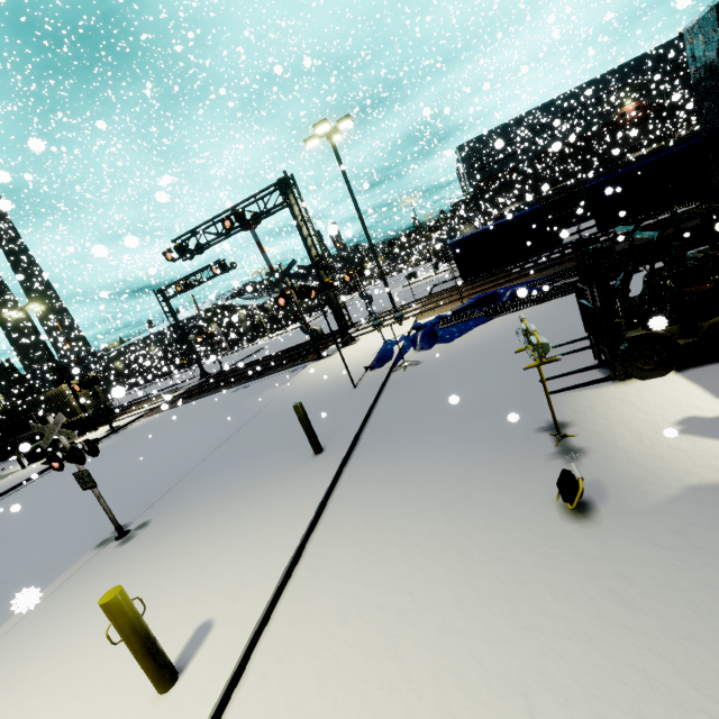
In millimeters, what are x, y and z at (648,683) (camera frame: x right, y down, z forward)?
(1903, 2132, 2365)

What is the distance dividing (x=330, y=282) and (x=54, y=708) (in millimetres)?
16144

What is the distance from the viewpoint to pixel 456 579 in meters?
3.64

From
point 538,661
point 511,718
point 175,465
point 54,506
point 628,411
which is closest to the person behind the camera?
point 511,718

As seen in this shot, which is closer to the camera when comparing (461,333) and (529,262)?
(461,333)

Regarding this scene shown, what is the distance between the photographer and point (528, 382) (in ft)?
23.6

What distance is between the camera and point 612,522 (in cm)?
357

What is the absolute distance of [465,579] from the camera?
360cm

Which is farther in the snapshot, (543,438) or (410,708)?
(543,438)

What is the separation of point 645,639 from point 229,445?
9.82 metres

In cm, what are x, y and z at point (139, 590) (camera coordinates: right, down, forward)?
(-326, 343, 534)

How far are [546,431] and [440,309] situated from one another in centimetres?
1416

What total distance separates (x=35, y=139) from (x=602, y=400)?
756 centimetres

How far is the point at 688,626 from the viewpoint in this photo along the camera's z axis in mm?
2574

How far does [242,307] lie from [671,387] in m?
64.8

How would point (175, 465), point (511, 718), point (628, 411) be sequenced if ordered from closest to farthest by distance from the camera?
point (511, 718) < point (628, 411) < point (175, 465)

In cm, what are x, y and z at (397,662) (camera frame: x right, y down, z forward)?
(33, 262, 311)

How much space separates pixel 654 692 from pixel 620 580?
84cm

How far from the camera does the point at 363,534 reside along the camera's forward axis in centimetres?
483

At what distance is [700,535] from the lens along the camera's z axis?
3127 millimetres

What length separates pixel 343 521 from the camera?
5.27m

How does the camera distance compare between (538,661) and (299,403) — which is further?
(299,403)

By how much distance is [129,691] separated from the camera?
12.2 feet
